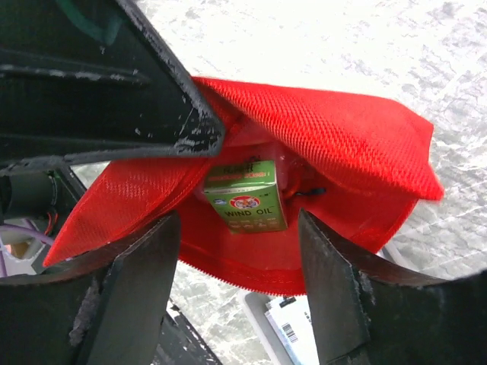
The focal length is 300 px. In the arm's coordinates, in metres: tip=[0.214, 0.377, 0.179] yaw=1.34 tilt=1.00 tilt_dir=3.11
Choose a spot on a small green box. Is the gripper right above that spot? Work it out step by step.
Small green box: at (242, 192)
Spot straight below the gripper: (294, 214)
Gap right in the image ≈ 0.008 m (as if seen from straight overhead; perspective puts the point's pixel left of the landing spot)
Gap up in the image ≈ 0.012 m
Image right, in the arm's axes = (cos(yaw), sin(yaw)) = (cos(1.34), sin(1.34)) = (0.229, 0.973)
Image up, in the arm's axes = (-sin(yaw), cos(yaw)) = (-0.973, 0.229)
Move = gap right × image right + gap up × image up = 0.008 × (0.229, 0.973) + 0.012 × (-0.973, 0.229) = (-0.010, 0.011) m
Target = tip + move = (0.214, 0.377) + (-0.010, 0.011) = (0.204, 0.388) m
Length of the move = √((-0.010)² + 0.011²) = 0.015 m
Lined up (within 0.02 m)? 0.015 < 0.02, so yes
